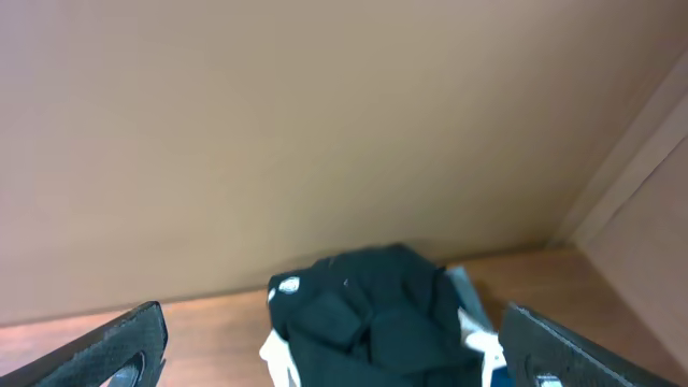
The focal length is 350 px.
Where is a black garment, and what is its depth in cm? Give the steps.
Location: (367, 321)
Opposite edges: (271, 316), (457, 316)
Span in pixels = 457 - 271 = 186 px
Physical span ≈ 20.0 cm
Distance from the camera = focal length * physical span / span in pixels = 350 * 20.0 / 186 = 37.6 cm
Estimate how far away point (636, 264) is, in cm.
50.2
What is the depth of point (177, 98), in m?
0.335
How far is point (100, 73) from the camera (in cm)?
31.0
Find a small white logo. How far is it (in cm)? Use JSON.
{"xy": [287, 288], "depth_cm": 39.5}
